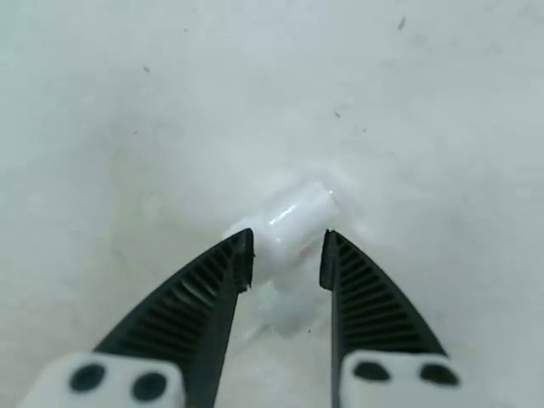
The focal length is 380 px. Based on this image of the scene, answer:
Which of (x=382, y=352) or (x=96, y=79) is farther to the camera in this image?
(x=96, y=79)

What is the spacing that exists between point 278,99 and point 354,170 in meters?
0.04

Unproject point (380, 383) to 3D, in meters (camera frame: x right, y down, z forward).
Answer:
(0.019, 0.034, 0.073)

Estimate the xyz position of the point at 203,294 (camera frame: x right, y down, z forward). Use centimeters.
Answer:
(-2.1, 2.5, 10.5)

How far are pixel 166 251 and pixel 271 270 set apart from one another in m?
0.04

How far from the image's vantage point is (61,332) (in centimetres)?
18.0

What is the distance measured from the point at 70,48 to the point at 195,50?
44 mm

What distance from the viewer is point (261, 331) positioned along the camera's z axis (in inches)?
6.63

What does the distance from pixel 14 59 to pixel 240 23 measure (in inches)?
3.22

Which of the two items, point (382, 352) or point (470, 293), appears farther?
point (470, 293)

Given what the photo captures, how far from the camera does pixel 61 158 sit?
14.6cm

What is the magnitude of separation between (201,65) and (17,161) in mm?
84

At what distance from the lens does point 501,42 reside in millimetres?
116

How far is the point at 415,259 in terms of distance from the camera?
0.15 metres

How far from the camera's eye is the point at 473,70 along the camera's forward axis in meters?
0.12

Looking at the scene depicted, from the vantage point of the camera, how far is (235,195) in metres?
0.14

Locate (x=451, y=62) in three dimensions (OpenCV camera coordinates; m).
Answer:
(0.054, -0.044, 0.119)

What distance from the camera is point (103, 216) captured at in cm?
15.3

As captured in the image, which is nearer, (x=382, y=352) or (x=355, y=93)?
(x=382, y=352)

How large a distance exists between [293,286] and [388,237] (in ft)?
0.14

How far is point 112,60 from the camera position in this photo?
0.425 ft
